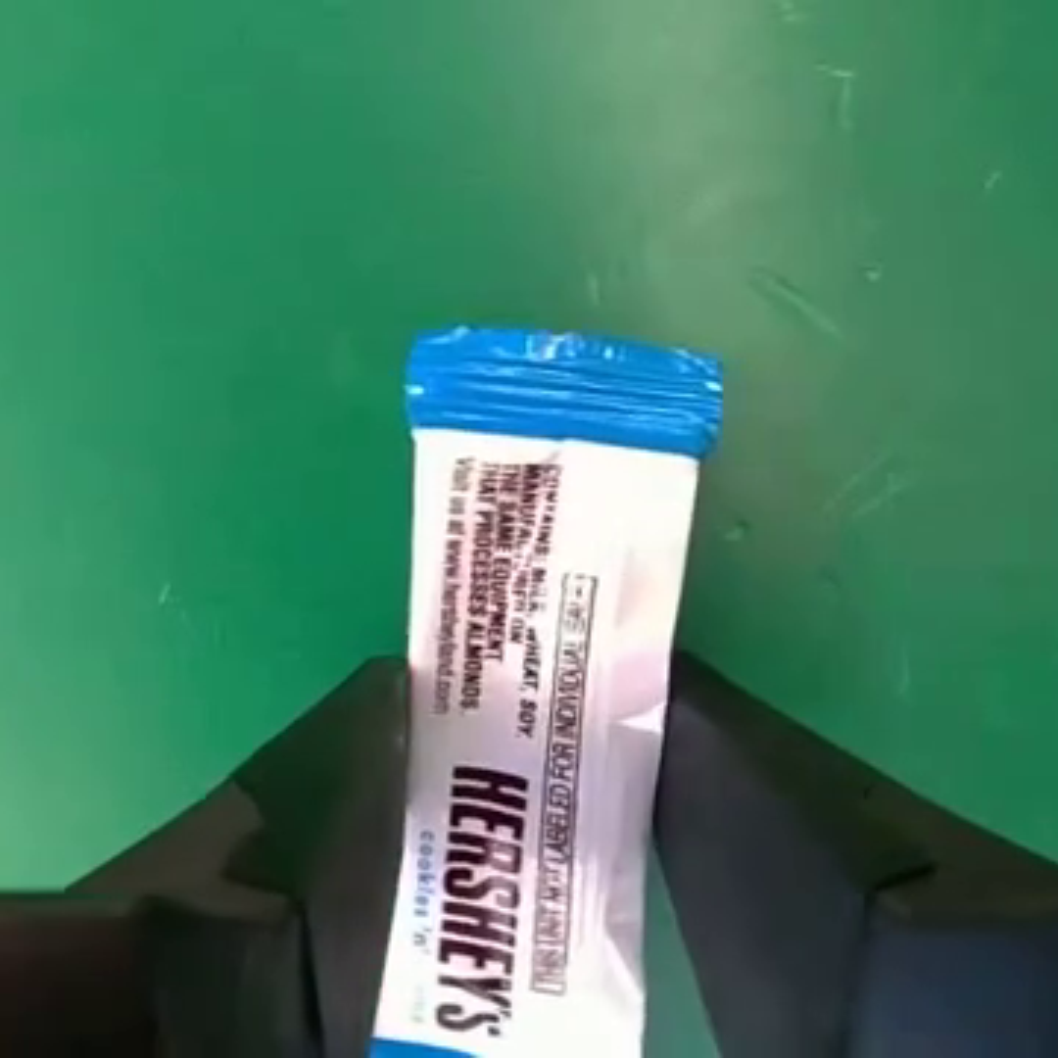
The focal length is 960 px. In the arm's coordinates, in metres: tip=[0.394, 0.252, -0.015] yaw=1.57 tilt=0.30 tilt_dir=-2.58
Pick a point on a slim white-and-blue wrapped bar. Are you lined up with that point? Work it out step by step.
Slim white-and-blue wrapped bar: pixel (536, 768)
Going straight down, the gripper lands at: (535, 703)
Error right in the image: about 0.001 m
Error up in the image: about -0.003 m
Image right, in the arm's axes = (cos(yaw), sin(yaw)) = (cos(1.57), sin(1.57)) = (0.001, 1.000)
Image up, in the arm's axes = (-sin(yaw), cos(yaw)) = (-1.000, 0.001)
Move = error right * image right + error up * image up = 0.001 * (0.001, 1.000) + (-0.003) * (-1.000, 0.001) = (0.003, 0.001) m
Goal = tip + move = (0.394, 0.252) + (0.003, 0.001) = (0.397, 0.253) m
Distance to move = sqrt(0.003^2 + 0.001^2) = 0.003 m
Lined up (within 0.02 m)? 0.003 < 0.02, so yes
